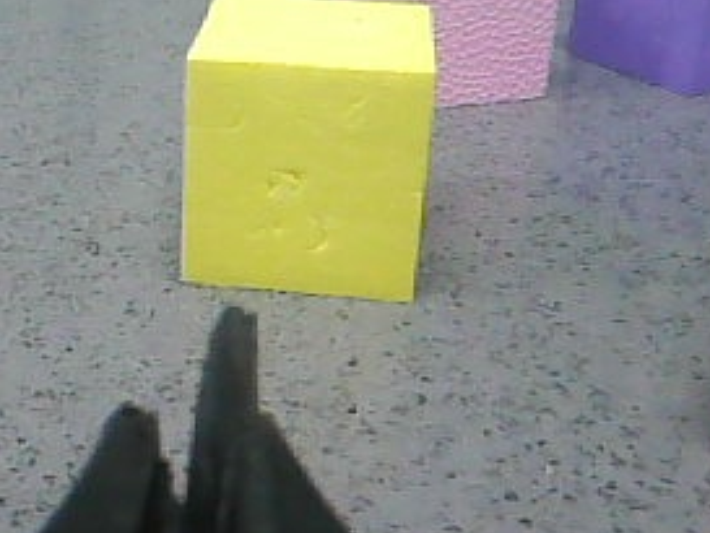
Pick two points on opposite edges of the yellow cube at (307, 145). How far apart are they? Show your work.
True size ≈ 5.9 cm
Edge pixels: (186, 138), (427, 153)
Size in pixels = √((427 − 186)² + (153 − 138)²) = 241 px
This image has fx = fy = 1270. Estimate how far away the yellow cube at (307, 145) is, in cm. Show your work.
Distance = focal length × true size / size in pixels = 1270 × 5.9 / 241 = 31.1 cm
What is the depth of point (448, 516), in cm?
24.7
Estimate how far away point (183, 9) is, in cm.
56.7
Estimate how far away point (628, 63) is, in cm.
49.0
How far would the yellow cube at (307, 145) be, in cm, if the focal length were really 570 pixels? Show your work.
Distance = focal length × true size / size in pixels = 570 × 5.9 / 241 = 14.0 cm
